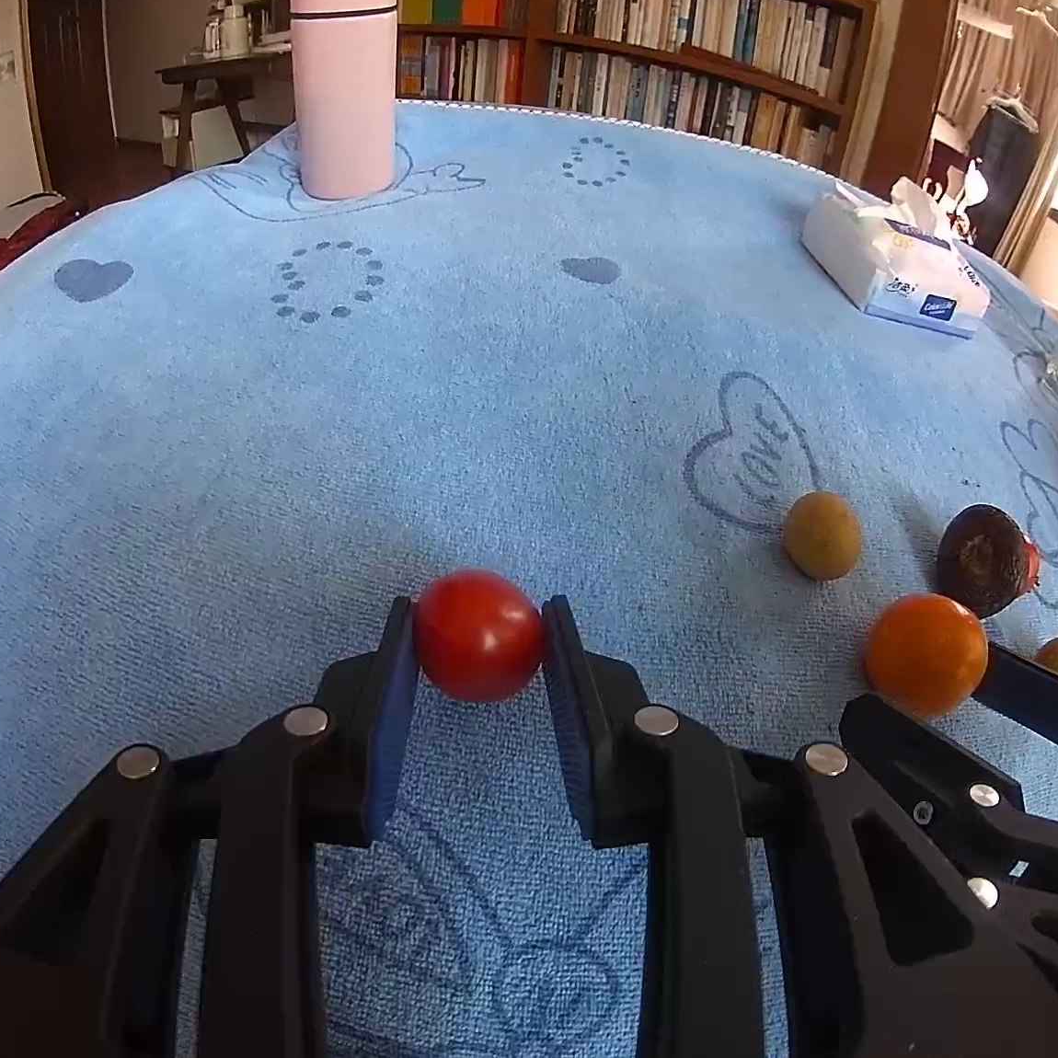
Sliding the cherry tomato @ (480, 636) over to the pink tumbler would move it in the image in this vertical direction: up.
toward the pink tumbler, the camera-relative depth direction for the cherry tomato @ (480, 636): farther
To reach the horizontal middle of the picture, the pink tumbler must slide right.
